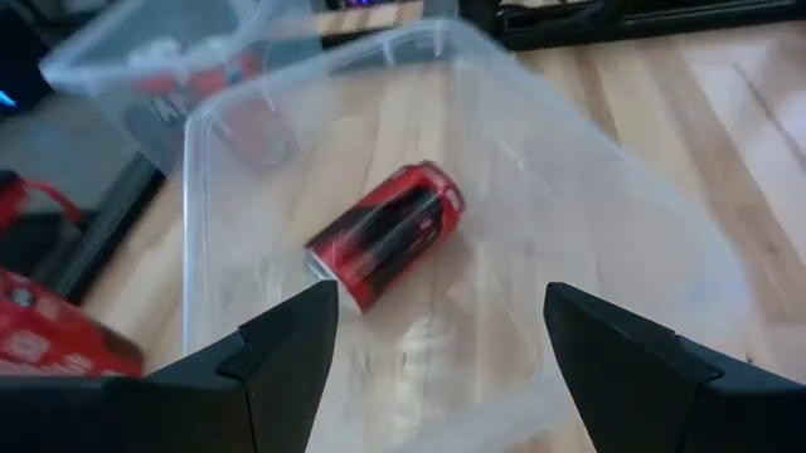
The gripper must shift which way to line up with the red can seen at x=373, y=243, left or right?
Hmm, left.
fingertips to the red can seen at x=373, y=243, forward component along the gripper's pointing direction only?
Approximately 15.6 centimeters.
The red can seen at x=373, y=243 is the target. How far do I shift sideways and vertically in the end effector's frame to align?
Go 3.3 centimeters left and 4.6 centimeters down.
